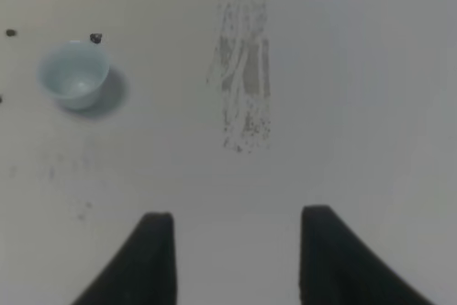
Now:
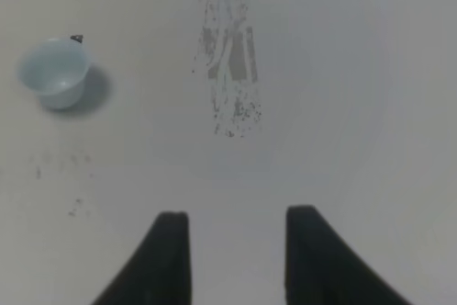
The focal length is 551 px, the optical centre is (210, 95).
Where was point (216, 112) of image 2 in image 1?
[226, 125]
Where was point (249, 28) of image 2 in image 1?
[265, 40]
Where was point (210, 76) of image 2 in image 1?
[224, 88]
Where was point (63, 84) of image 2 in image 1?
[81, 85]
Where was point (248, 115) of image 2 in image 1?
[257, 131]
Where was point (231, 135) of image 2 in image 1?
[239, 150]
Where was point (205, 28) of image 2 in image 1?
[222, 37]
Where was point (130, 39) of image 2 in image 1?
[148, 43]
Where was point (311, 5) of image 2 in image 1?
[328, 22]
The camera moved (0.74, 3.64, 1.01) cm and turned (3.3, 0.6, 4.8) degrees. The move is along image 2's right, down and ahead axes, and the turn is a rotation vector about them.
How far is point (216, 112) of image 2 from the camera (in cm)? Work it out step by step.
Same point in image 1: (226, 125)
Lens distortion: small
Corrected for the turn = (226, 125) rotated by (-3.3, -0.6, -4.8) degrees = (224, 156)
Disparity in y = 156 - 112 = 44 px
Pixels from centre = 156 - 95 = 61 px
Depth = (focal length * move down - pixels from centre * move ahead) / disparity = (551 * 3.64 - 61 * 1.01) / 44 = (2005.64 - 61.61) / 44 = 1944.03 / 44 = 44.2 cm
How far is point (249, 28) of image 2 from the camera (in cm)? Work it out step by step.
Same point in image 1: (265, 40)
Lens distortion: small
Corrected for the turn = (265, 40) rotated by (-3.3, -0.6, -4.8) degrees = (256, 68)
Disparity in y = 68 - 28 = 40 px
Pixels from centre = 68 - 95 = -27 px
Depth = (focal length * move down - pixels from centre * move ahead) / disparity = (551 * 3.64 - (-27) * 1.01) / 40 = (2005.64 - (-27.27)) / 40 = 2032.91 / 40 = 50.8 cm
